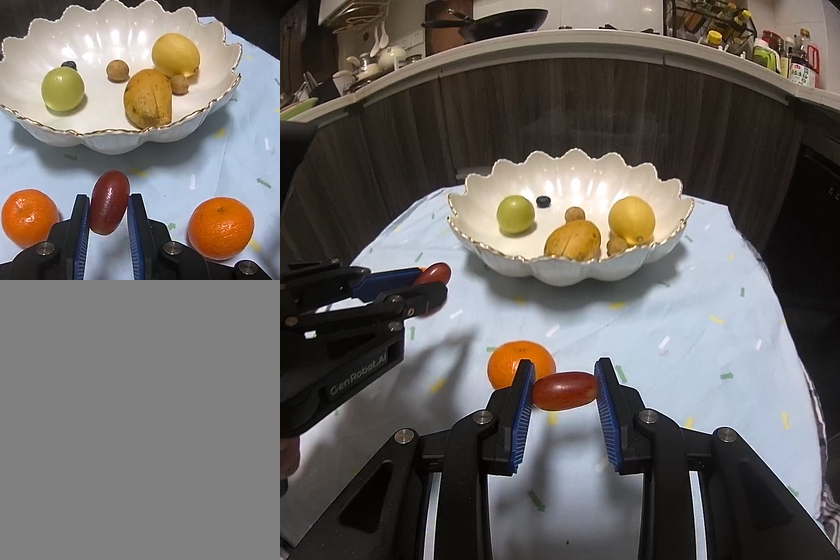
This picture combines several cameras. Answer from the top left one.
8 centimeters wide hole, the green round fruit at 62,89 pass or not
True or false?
True
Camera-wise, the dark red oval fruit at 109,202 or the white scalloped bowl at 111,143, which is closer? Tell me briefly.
the dark red oval fruit
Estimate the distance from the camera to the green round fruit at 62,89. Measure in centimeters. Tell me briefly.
24.8 centimeters, roughly.
